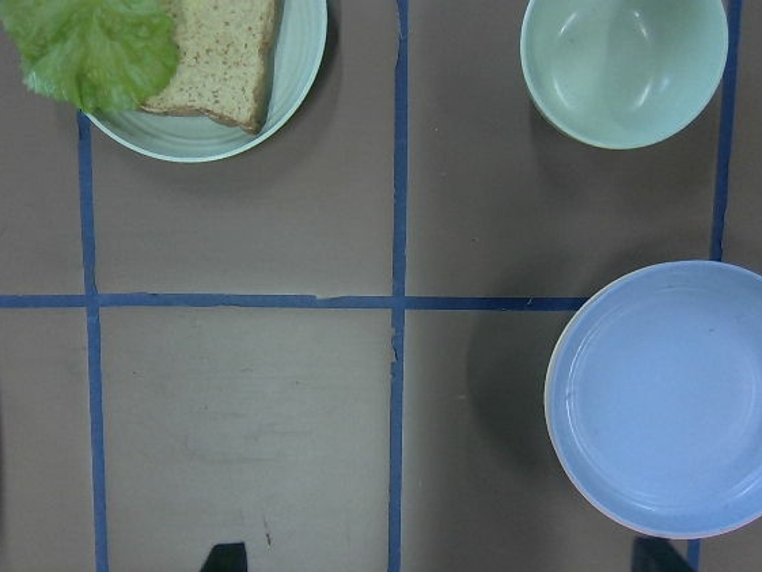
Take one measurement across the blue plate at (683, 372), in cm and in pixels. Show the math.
Real span ≈ 20.4 cm
Opposite edges: (681, 262), (681, 537)
Span in pixels = 537 - 262 = 275 px
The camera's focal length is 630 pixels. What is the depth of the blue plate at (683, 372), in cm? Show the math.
Distance from the camera = focal length * real span / span in pixels = 630 * 20.4 / 275 = 46.7 cm
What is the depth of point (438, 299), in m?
0.493
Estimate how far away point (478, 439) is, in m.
0.505
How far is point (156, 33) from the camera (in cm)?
44.8
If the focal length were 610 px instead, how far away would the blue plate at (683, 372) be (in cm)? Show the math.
Distance from the camera = focal length * real span / span in pixels = 610 * 20.4 / 275 = 45.3 cm
